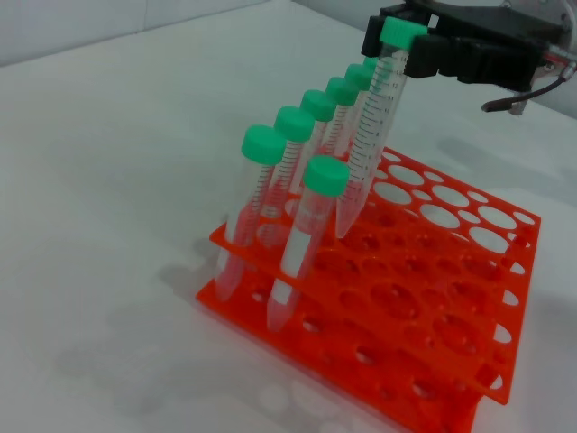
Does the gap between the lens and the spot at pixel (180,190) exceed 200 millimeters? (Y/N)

Y

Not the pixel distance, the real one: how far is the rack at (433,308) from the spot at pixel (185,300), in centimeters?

14.3

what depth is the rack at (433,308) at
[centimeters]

31.2

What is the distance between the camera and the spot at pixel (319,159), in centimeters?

25.6

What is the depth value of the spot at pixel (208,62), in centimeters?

61.4

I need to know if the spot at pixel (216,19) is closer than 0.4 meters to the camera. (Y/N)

N

